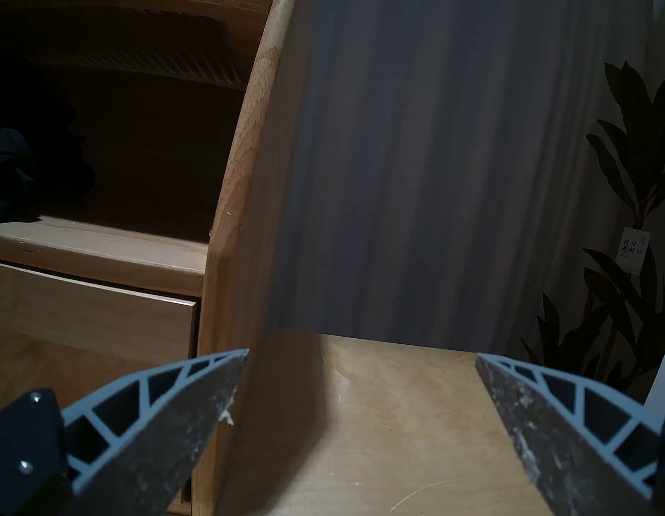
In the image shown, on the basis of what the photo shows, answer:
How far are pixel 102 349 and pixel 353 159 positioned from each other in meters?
0.953

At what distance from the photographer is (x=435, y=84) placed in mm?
1013

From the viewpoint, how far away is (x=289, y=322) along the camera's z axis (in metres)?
1.126

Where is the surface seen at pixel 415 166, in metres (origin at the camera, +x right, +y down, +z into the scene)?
(0.255, -0.287, 1.054)

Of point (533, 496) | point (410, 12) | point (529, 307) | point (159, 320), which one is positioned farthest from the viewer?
point (529, 307)

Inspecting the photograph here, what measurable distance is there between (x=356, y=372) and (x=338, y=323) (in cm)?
68.8

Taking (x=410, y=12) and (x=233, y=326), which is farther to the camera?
(x=410, y=12)

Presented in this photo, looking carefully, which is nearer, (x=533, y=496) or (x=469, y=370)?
(x=533, y=496)

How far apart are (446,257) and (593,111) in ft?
2.489

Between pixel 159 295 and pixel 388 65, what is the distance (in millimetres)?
1057

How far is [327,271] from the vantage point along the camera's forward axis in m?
1.100

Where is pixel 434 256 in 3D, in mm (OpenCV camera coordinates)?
(332, -5, 1106)

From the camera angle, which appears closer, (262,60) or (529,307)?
(262,60)

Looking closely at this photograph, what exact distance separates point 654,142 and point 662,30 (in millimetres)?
831

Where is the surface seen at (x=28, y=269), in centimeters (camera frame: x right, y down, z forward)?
(-16.3, 0.6, 16.7)

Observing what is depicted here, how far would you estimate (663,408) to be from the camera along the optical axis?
455 mm

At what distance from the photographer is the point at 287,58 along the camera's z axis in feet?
0.704

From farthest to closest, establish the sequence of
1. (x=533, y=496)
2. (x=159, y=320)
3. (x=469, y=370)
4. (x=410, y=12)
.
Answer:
(x=410, y=12), (x=469, y=370), (x=533, y=496), (x=159, y=320)

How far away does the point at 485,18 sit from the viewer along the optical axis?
0.986m

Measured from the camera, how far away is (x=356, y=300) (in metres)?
1.122

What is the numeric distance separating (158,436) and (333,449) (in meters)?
0.273

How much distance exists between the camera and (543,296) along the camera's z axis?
3.712ft

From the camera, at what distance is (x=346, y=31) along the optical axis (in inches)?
38.95
